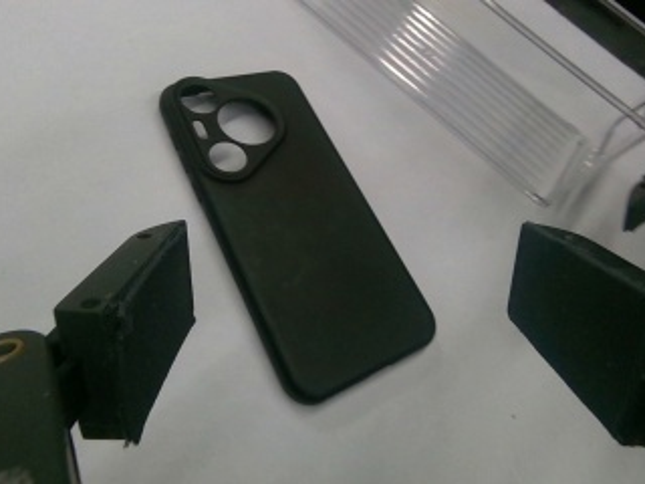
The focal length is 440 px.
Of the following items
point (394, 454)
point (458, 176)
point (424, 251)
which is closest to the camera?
point (394, 454)

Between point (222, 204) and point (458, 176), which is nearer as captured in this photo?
point (222, 204)

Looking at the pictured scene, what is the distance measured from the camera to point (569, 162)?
30.4 cm

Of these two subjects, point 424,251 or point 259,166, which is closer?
point 259,166

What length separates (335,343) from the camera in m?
0.180

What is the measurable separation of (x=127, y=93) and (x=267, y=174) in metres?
0.082

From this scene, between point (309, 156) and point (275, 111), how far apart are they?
29mm

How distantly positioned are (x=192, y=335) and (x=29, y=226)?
7.8cm

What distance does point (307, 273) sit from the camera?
7.48 inches

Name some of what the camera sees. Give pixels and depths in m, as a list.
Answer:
- case (303, 230): 0.199 m
- rack (506, 91): 0.318 m

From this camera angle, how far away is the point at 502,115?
30.3cm

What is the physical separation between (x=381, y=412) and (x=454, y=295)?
0.238 feet

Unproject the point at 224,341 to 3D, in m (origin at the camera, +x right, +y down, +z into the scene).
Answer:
(-0.039, 0.040, 0.174)

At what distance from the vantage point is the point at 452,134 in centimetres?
27.9

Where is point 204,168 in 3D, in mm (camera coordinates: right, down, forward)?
(-53, -33, 194)

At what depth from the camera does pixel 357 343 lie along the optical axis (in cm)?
18.3

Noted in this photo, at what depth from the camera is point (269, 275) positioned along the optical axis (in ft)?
0.603

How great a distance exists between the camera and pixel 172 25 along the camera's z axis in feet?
0.802
